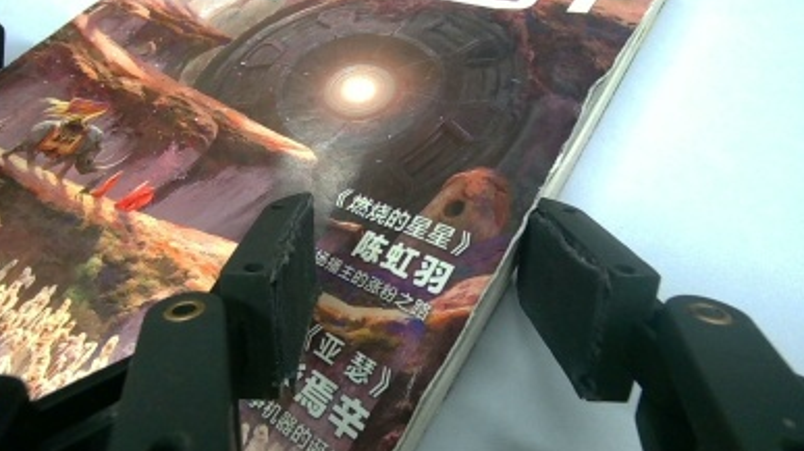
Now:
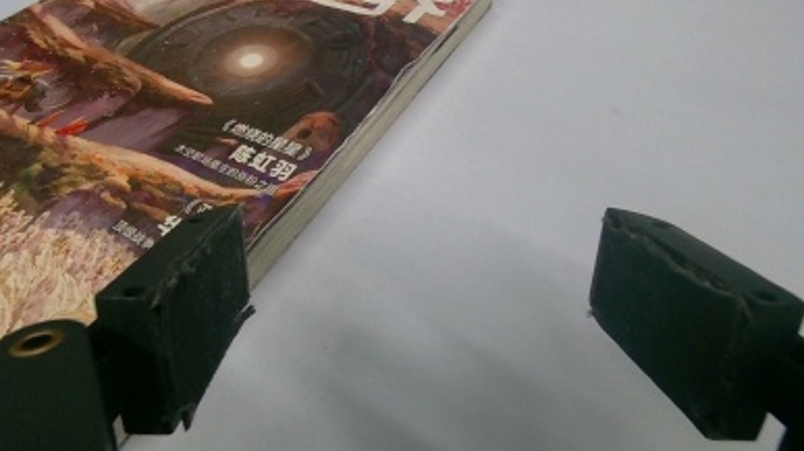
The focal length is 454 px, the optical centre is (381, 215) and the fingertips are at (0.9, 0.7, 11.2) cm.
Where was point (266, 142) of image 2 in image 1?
[401, 225]
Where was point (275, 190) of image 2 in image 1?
[427, 311]
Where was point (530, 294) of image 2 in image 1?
out of view
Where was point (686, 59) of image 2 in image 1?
out of view
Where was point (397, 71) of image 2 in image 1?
[583, 92]
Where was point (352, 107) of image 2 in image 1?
[520, 157]
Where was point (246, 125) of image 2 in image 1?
[368, 198]
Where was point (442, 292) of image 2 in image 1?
out of view
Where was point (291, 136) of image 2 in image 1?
[436, 212]
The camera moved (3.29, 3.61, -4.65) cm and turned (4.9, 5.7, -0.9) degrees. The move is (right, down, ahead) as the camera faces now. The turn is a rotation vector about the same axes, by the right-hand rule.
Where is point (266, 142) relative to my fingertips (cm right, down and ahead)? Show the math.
Match in image 1: (401, 225)
Lens distortion: small
Without the rotation = (401, 225) rotated by (-4.9, -5.7, 0.9) degrees = (355, 264)
Disparity in y = 264 - 142 = 122 px
Pixels from centre = 264 - 215 = 49 px
Depth = (focal length * move down - pixels from centre * move ahead) / disparity = (454 * 3.61 - 49 * (-4.65)) / 122 = (1638.94 - (-227.85)) / 122 = 1866.79 / 122 = 15.3 cm
Right of the camera = (x - centre x) * depth / focal length = (266 - 381) * 15.3 / 454 = -3.9 cm
Down from the camera = (y - centre y) * depth / focal length = (142 - 215) * 15.3 / 454 = -2.5 cm
Offset = (right, down, depth) - fingertips = (-3.9, -2.5, 15.3) - (0.9, 0.7, 11.2) = (-4.8, -3.2, 4.1) cm
Is that point where the fingertips would close? no
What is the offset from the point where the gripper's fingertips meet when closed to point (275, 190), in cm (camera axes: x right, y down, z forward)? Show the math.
Match in image 1: (427, 311)
Lens distortion: small
Without the rotation = (427, 311) rotated by (-4.9, -5.7, 0.9) degrees = (380, 352)
Disparity in y = 352 - 190 = 162 px
Pixels from centre = 352 - 215 = 137 px
Depth = (focal length * move down - pixels from centre * move ahead) / disparity = (454 * 3.61 - 137 * (-4.65)) / 162 = (1638.94 - (-637.05)) / 162 = 2275.99 / 162 = 14.0 cm
Right of the camera = (x - centre x) * depth / focal length = (275 - 381) * 14.0 / 454 = -3.3 cm
Down from the camera = (y - centre y) * depth / focal length = (190 - 215) * 14.0 / 454 = -0.8 cm
Offset = (right, down, depth) - fingertips = (-3.3, -0.8, 14.0) - (0.9, 0.7, 11.2) = (-4.2, -1.5, 2.8) cm
Is that point where the fingertips would close? no
